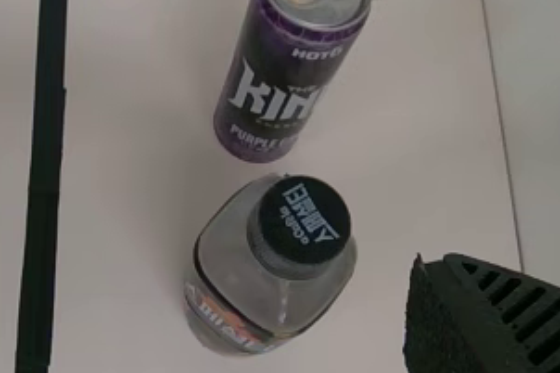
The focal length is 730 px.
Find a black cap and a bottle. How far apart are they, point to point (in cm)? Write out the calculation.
Black cap: pixel (303, 210), depth: about 29.1 cm
Bottle: pixel (277, 253), depth: about 28.4 cm
Offset in the image plane: about 2.0 cm
Depth offset = 29.1 - 28.4 = 0.7 cm
Total distance = sqrt(offset in the image plane^2 + depth offset^2) = sqrt(2.0^2 + 0.7^2) = 2.1 cm
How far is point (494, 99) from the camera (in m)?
0.517
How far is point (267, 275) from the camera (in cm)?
30.4
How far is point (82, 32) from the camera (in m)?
0.487
